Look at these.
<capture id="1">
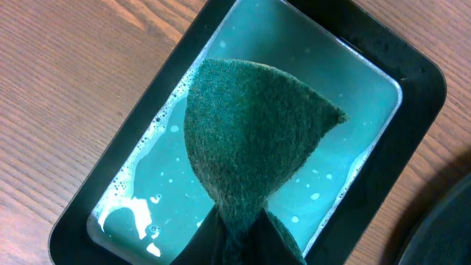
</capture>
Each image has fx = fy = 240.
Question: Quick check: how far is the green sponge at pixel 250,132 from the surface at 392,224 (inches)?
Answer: I get 8.4 inches.

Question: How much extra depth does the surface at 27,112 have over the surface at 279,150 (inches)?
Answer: 4.4 inches more distance.

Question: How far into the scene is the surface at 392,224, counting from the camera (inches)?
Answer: I'd say 8.6 inches.

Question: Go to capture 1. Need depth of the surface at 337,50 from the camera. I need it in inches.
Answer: Roughly 8.2 inches.

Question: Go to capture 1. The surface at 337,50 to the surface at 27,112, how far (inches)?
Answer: Estimated: 10.4 inches.

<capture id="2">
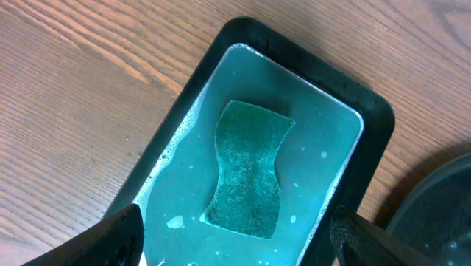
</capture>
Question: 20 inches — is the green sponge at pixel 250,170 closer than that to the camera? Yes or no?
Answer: yes

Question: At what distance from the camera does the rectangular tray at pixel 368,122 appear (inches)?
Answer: Roughly 9.9 inches from the viewpoint.

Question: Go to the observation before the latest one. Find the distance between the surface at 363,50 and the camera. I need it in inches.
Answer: Depth: 8.0 inches.

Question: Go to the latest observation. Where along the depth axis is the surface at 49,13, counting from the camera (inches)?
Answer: Maybe 9.4 inches.

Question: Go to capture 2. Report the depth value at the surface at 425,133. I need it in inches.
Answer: Estimated at 10.8 inches.

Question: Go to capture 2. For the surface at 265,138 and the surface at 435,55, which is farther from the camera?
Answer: That would be the surface at 435,55.

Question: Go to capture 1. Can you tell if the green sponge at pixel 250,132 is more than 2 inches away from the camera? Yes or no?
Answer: yes

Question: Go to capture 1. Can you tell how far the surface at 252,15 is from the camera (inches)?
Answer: Roughly 8.0 inches.

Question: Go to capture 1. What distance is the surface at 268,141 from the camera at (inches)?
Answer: Close to 3.3 inches.

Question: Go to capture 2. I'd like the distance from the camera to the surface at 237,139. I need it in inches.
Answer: It's about 8.4 inches away.

